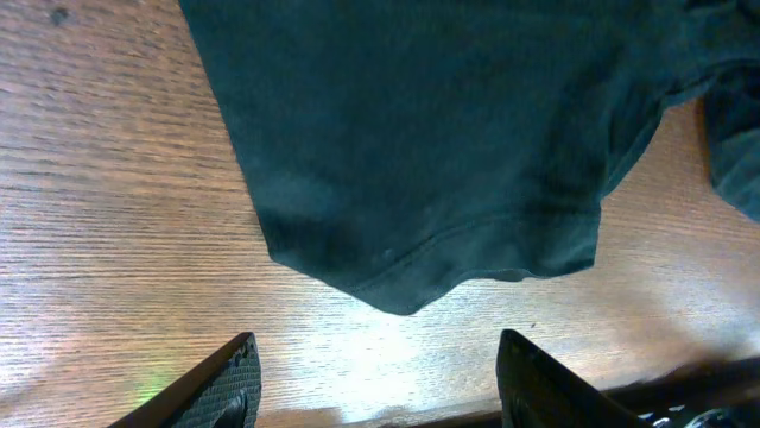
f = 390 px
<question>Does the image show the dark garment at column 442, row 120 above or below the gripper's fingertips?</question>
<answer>above</answer>
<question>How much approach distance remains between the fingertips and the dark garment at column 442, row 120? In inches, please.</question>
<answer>1.7 in</answer>
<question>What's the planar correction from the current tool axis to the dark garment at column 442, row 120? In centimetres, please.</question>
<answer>1.9 cm to the right, 4.7 cm up</answer>
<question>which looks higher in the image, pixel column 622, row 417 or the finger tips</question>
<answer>the finger tips</answer>
